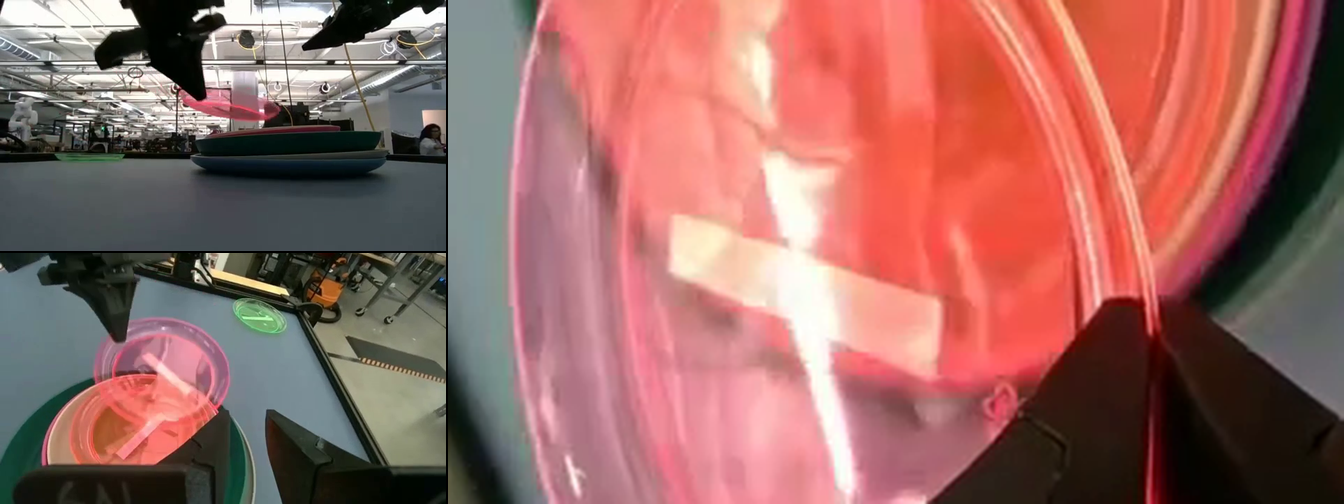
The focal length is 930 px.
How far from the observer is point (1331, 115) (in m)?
0.14

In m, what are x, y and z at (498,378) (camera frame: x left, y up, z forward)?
(0.181, -0.058, 0.477)

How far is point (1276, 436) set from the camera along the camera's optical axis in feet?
0.22

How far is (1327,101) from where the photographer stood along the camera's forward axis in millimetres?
144

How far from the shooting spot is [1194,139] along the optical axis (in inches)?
5.87

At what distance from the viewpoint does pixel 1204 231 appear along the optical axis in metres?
0.15

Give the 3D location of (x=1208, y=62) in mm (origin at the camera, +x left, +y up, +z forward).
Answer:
(-51, 31, 146)

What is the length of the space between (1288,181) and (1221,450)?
0.09 meters

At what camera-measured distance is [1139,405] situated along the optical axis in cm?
7.5

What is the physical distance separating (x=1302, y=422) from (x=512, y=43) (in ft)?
1.24

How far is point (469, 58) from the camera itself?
0.42 m

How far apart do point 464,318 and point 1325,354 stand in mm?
429

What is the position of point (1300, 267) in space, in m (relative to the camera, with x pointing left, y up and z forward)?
(-0.075, -0.003, 0.163)

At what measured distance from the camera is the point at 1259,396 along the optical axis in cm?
7.4

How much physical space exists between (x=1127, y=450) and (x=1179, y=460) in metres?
0.02

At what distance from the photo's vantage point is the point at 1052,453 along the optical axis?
2.65 inches
